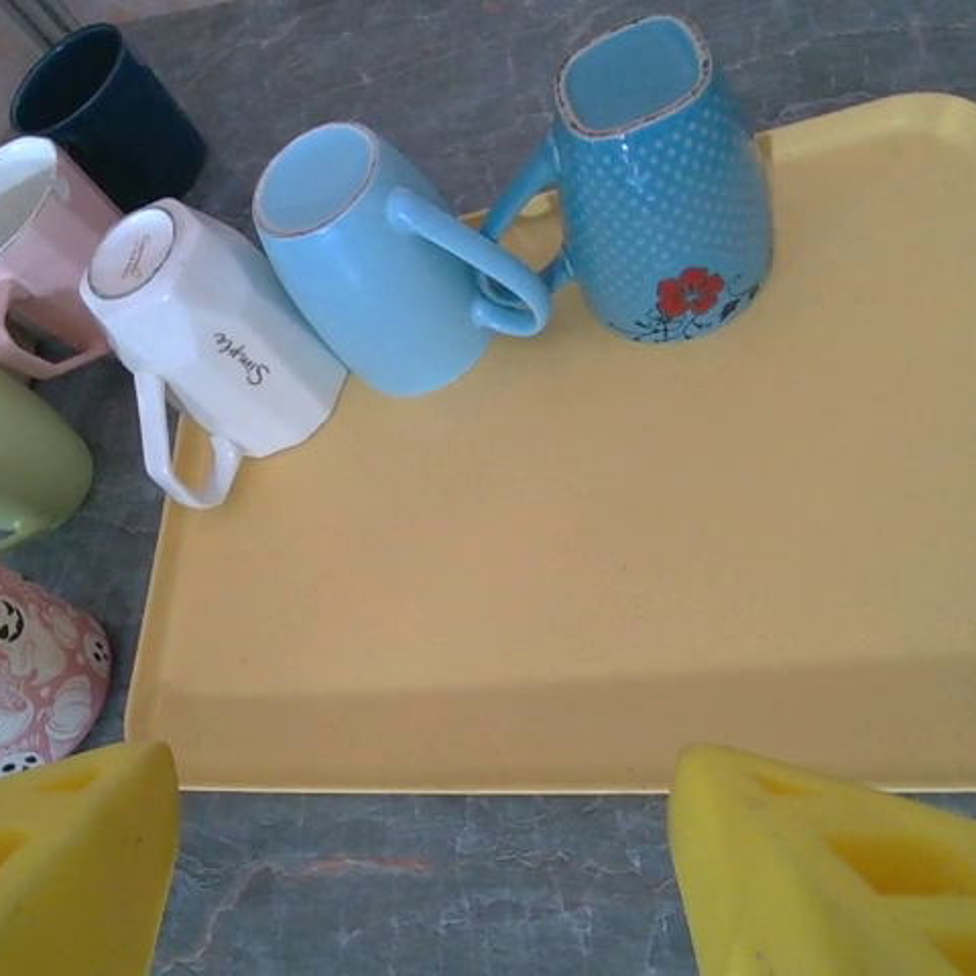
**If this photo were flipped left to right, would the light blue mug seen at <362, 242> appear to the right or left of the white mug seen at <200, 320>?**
left

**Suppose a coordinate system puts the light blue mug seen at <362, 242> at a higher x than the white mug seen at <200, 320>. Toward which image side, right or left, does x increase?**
right

